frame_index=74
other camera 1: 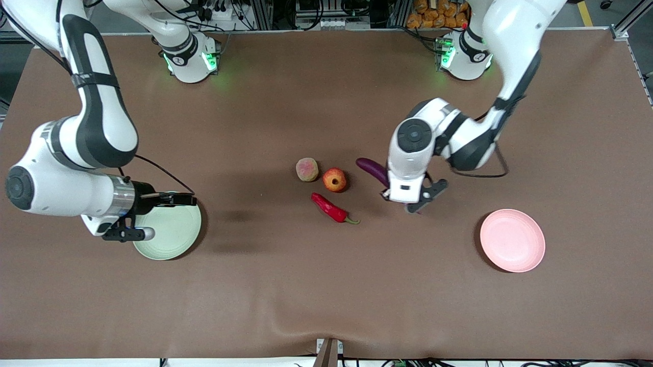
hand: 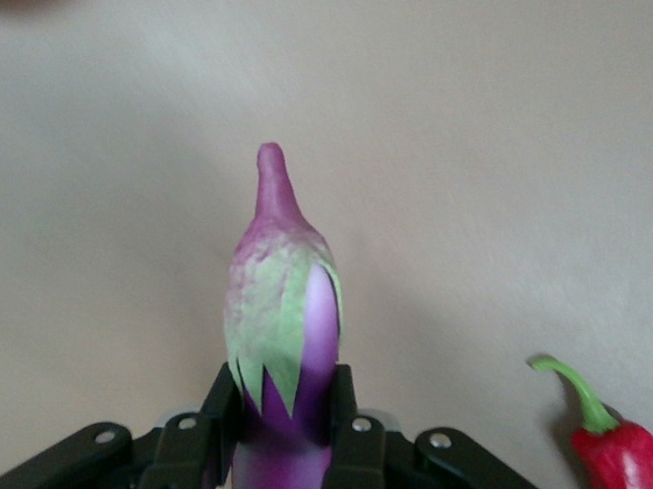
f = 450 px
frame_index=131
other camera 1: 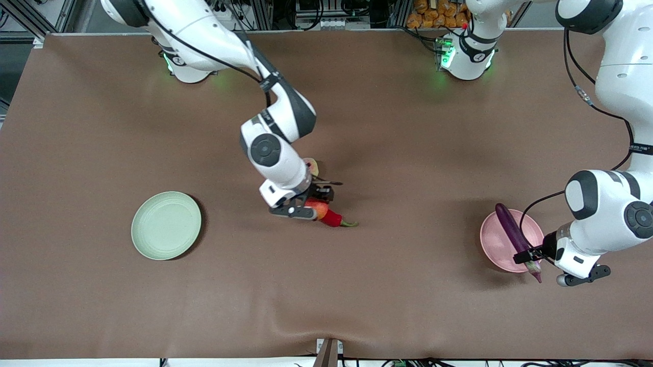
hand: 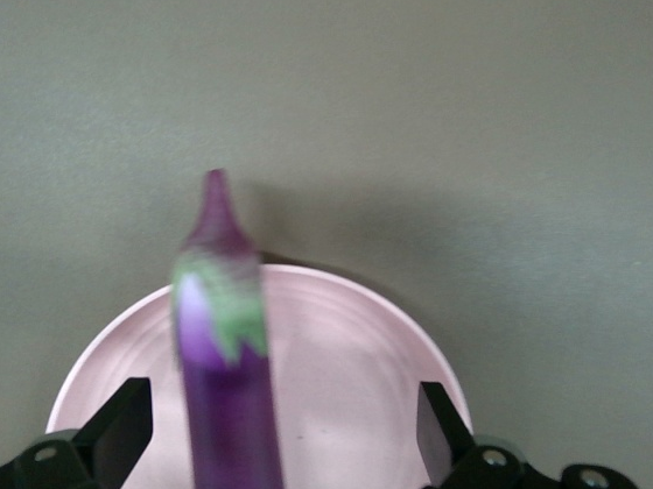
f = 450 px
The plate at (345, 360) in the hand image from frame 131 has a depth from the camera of 22.3 cm.
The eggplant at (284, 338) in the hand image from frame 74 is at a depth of 12.2 cm.
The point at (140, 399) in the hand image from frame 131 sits 14.0 cm from the camera.
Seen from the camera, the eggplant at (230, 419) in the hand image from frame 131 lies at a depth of 15.9 cm.
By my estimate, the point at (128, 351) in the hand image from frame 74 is 29.2 cm from the camera.
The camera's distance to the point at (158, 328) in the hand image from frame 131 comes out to 20.6 cm.
